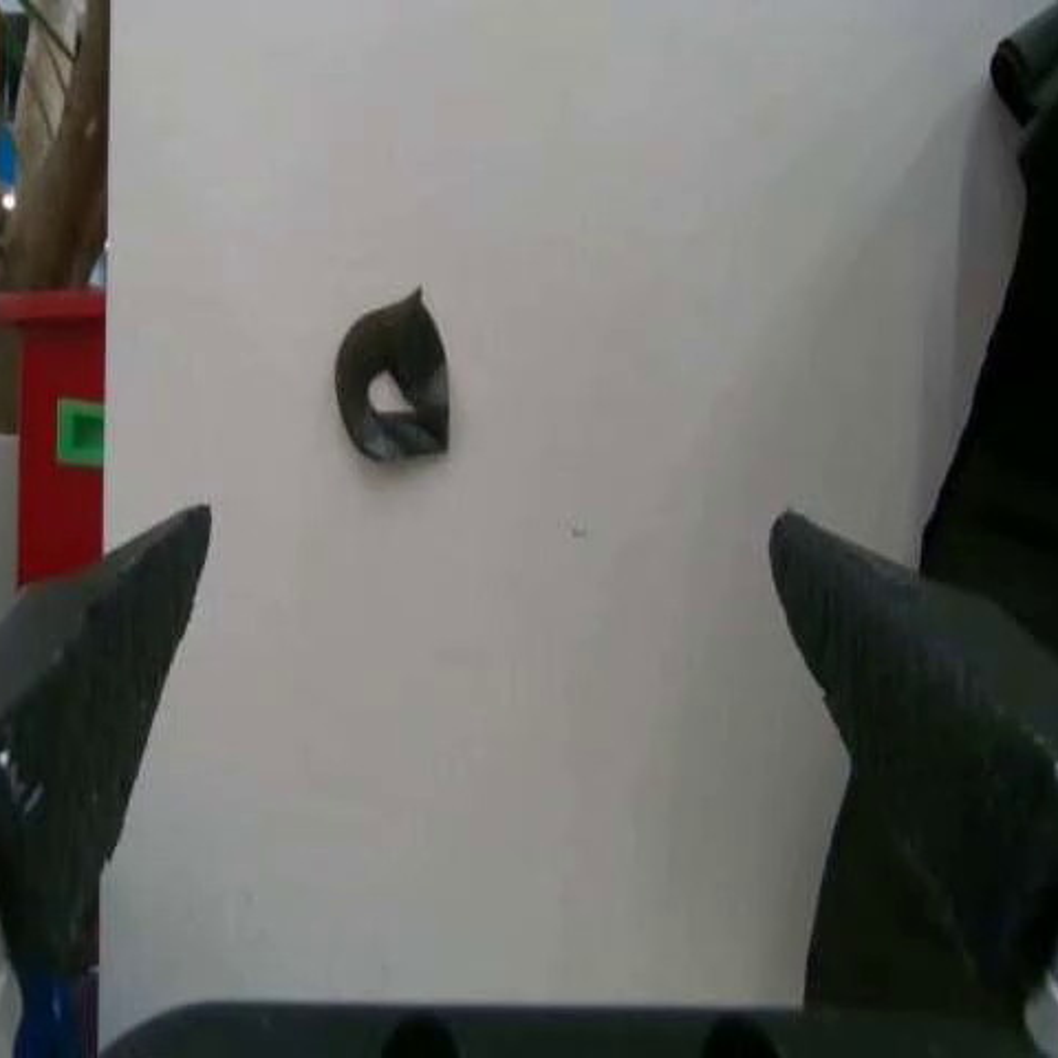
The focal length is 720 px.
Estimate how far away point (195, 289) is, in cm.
40.1
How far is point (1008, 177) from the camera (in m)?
0.340
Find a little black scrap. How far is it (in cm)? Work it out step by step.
Position in the image: (393, 378)
Opposite edges: (335, 389), (445, 367)
Size in pixels = sqrt((445 - 335)**2 + (389 - 367)**2) = 112 px
Actual size ~ 6.1 cm
Distance from the camera = focal length * actual size / size in pixels = 720 * 6.1 / 112 = 39.2 cm
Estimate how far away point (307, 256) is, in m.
0.390
